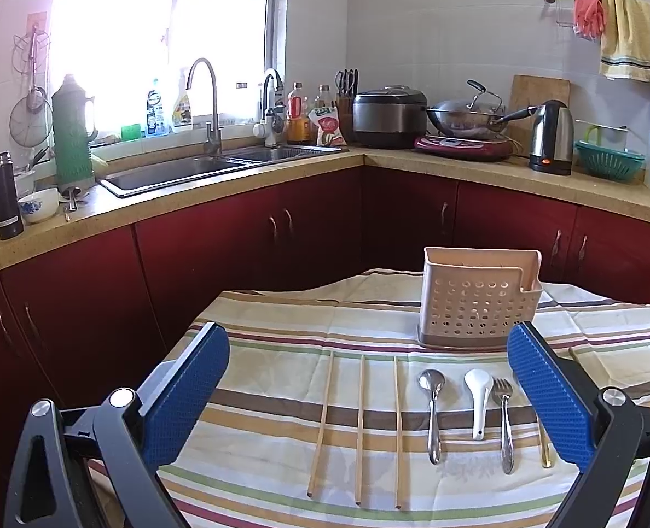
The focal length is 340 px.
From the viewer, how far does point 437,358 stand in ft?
1.519

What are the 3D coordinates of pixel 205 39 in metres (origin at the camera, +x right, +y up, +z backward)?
(-0.560, 0.952, -1.169)

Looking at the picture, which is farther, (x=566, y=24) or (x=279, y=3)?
(x=279, y=3)

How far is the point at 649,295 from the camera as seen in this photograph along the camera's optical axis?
58.7 centimetres

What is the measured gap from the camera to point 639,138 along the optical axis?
0.792 metres

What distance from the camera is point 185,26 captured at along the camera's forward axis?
1.074m

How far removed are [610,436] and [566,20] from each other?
1532mm

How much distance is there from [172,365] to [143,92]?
1340 mm

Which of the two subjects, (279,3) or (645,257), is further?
(279,3)

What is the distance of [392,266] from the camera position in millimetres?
1178

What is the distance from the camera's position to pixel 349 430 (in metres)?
0.363

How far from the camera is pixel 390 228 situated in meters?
1.133

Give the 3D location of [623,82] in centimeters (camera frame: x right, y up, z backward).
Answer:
(112.0, 67.4, -75.4)

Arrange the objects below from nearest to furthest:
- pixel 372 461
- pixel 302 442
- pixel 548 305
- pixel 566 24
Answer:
pixel 372 461
pixel 302 442
pixel 548 305
pixel 566 24

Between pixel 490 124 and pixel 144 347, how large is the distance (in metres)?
1.218

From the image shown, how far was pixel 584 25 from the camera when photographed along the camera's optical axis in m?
0.699

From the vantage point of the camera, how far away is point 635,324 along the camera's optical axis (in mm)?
434

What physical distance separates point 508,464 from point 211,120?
1.296m

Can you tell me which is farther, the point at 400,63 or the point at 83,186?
the point at 400,63

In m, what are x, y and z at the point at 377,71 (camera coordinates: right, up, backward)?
(0.255, 1.003, -1.542)

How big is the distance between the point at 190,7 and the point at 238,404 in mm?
1498

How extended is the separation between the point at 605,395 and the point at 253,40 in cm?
173.7

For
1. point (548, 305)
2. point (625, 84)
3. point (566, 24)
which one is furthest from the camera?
point (566, 24)
